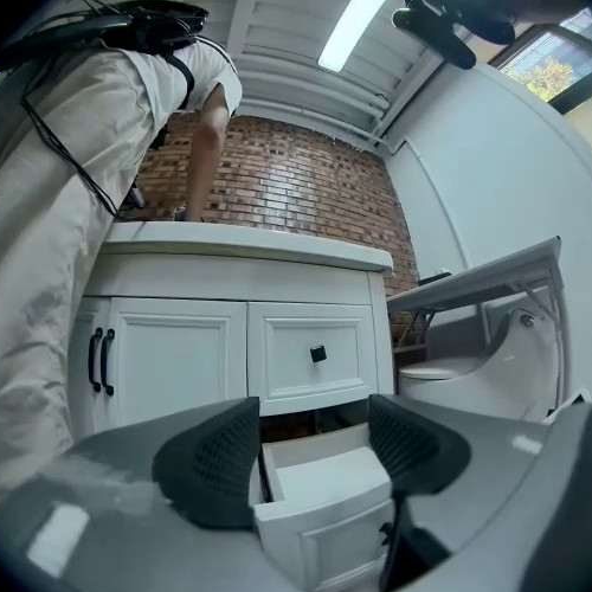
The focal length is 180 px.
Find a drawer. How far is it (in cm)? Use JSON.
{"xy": [289, 380], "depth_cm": 32.8}
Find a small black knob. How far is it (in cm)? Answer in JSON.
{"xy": [319, 353], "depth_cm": 34.2}
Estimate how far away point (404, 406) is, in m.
0.064
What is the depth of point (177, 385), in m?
0.259
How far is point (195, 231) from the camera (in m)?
0.292
